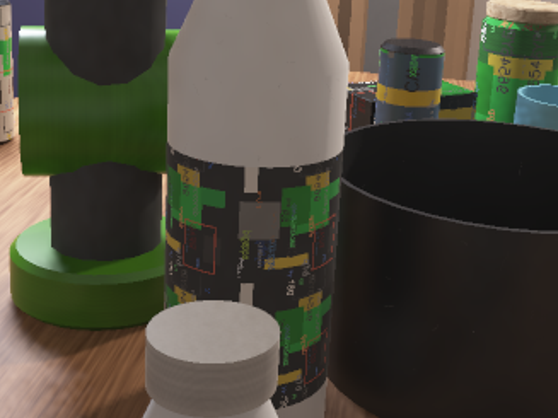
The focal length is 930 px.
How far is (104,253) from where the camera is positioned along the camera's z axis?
1.839 feet

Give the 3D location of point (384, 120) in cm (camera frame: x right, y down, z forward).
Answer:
(8.7, -7.3, 75.6)

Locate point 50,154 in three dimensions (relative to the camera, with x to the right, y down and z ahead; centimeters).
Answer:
(-12.6, -3.1, 52.7)

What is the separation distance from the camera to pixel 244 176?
0.371 m

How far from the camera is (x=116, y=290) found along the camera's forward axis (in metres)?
0.545

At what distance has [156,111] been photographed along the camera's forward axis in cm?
52.7

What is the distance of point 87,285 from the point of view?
1.775ft

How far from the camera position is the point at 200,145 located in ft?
1.225

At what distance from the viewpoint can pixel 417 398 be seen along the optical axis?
46.1 cm

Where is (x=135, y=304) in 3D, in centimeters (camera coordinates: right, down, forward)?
(-8.2, 5.5, 55.2)

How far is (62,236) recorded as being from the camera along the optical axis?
564mm

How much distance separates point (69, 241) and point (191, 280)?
189 millimetres

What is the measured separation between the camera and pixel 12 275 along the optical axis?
571mm
